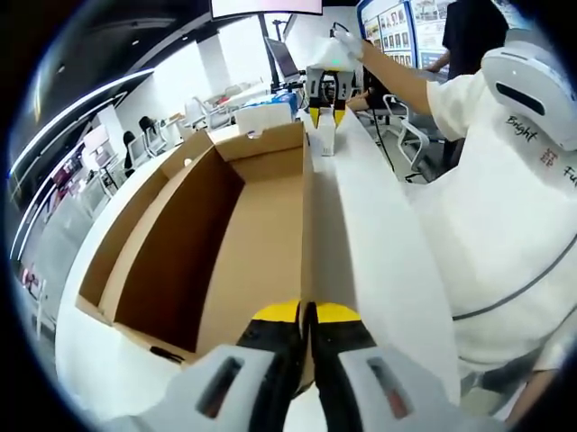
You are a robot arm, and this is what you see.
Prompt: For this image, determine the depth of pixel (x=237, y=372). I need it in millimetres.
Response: 44 mm

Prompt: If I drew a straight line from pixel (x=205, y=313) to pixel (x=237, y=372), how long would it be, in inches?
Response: 6 in

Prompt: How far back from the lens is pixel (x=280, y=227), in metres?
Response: 0.24 m

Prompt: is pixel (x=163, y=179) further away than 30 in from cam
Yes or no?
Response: no

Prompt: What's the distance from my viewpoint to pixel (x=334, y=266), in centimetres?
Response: 19 cm

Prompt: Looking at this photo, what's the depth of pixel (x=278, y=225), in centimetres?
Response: 24 cm

